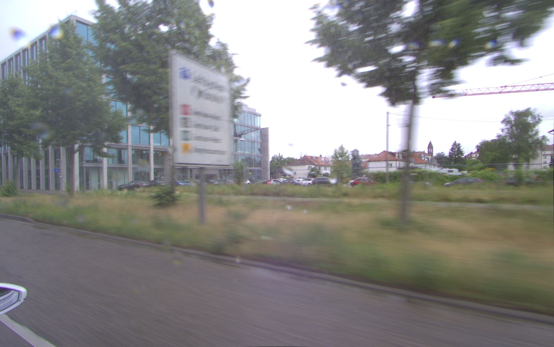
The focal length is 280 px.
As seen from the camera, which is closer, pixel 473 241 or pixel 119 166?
pixel 473 241

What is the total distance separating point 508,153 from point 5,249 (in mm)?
58732

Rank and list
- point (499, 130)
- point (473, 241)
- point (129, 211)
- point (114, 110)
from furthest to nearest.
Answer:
point (499, 130), point (114, 110), point (129, 211), point (473, 241)

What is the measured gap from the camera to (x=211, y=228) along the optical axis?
762 centimetres

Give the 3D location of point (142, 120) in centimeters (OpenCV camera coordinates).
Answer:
(-552, -231, 1165)

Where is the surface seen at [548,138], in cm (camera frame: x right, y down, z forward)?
(4273, -607, 4456)

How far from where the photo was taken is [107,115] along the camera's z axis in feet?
57.5

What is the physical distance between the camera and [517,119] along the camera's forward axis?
4447 cm

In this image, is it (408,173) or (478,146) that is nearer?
(408,173)

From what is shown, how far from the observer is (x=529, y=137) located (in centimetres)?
4577

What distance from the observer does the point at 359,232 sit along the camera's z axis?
761 cm

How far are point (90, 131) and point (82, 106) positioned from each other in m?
2.26

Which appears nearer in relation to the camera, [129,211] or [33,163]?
[129,211]

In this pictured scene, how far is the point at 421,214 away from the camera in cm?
970

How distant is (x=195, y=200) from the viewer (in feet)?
53.6

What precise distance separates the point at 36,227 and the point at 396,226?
11350 mm

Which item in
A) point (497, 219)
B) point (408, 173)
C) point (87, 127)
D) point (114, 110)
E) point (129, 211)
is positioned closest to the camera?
point (408, 173)

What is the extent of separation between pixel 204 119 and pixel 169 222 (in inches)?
121

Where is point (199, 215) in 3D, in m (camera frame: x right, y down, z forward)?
(-2.76, 1.26, 10.00)

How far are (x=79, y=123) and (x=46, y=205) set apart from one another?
611cm

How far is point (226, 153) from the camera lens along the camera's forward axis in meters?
9.36

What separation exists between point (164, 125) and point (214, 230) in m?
7.65

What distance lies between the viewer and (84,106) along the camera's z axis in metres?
17.2
